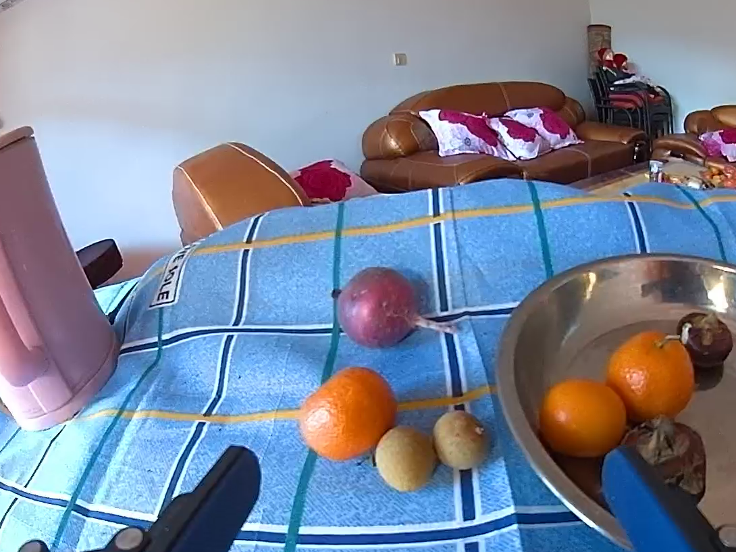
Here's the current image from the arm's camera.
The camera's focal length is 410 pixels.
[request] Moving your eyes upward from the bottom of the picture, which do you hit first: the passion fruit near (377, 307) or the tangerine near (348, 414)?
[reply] The tangerine.
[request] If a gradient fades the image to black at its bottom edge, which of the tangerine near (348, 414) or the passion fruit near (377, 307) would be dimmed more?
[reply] The tangerine.
